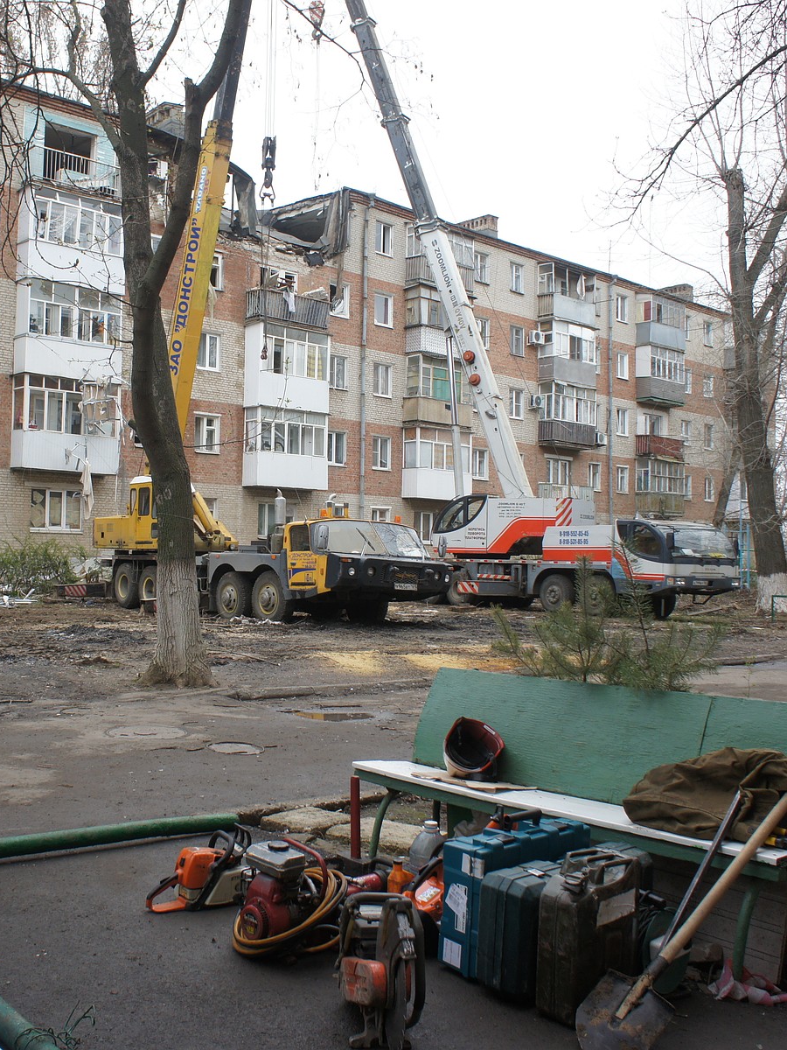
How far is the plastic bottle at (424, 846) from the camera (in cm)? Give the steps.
Endpoints: (438, 822), (410, 871)
True span ≈ 23.5 cm
Apparent span = √((438 − 410)² + (871 − 822)²) = 56 px
Focal length ≈ 980 px
Distance = focal length × true span / apparent span = 980 × 23.5 / 56 = 411.2 cm
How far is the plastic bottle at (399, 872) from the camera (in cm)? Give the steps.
Endpoints: (404, 856), (393, 893)
True span ≈ 15.0 cm
Apparent span = √((404 − 393)² + (893 − 856)²) = 39 px
Distance = focal length × true span / apparent span = 980 × 15.0 / 39 = 376.9 cm
